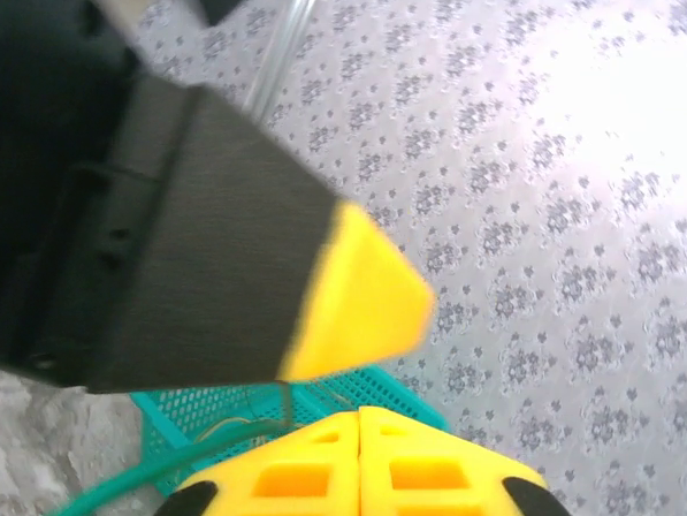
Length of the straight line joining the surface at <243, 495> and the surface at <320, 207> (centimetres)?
About 4.8 centimetres.
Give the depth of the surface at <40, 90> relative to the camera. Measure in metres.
Estimated at 0.067 metres.
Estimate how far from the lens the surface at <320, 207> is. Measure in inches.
The camera is 3.2 inches from the surface at <320, 207>.
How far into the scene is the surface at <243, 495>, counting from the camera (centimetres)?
About 6.1 centimetres from the camera.
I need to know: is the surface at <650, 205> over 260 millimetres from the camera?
Yep
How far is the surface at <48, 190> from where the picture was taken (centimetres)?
Roughly 8.1 centimetres from the viewpoint.
